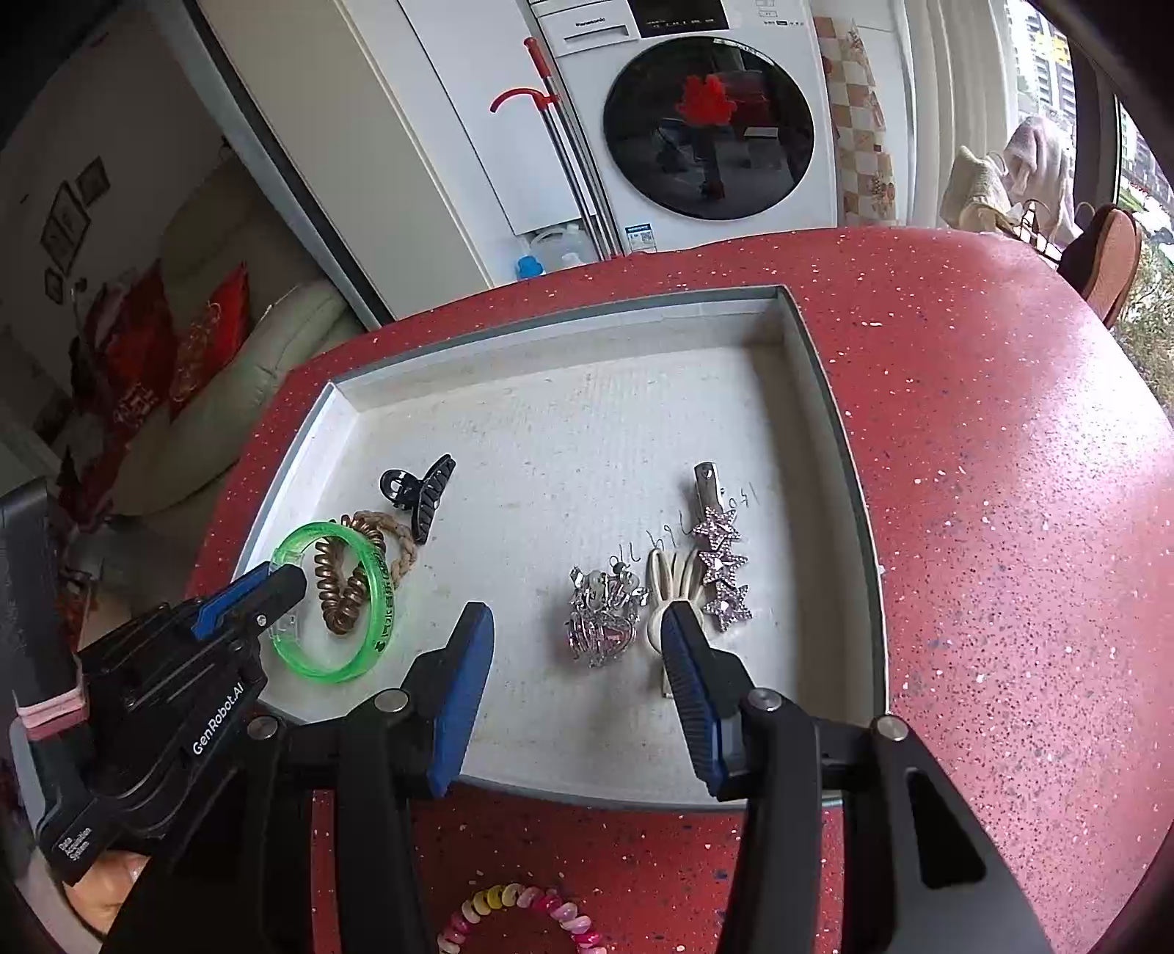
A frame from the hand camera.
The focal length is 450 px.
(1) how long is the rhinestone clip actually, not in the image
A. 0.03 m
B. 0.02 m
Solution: A. 0.03 m
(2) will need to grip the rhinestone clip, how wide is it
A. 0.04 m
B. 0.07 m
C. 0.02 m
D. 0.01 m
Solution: C. 0.02 m
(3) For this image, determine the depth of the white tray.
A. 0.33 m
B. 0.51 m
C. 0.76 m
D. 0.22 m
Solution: D. 0.22 m
